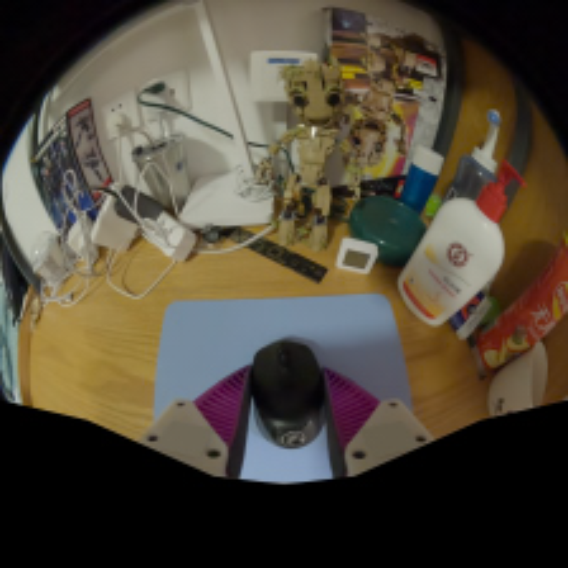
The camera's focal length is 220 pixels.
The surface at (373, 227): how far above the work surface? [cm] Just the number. 3.5
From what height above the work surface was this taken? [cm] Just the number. 21.6
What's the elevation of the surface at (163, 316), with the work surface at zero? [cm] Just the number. 0.0
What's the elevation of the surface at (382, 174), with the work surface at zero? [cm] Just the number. 5.4
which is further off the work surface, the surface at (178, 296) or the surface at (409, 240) surface at (409, 240)
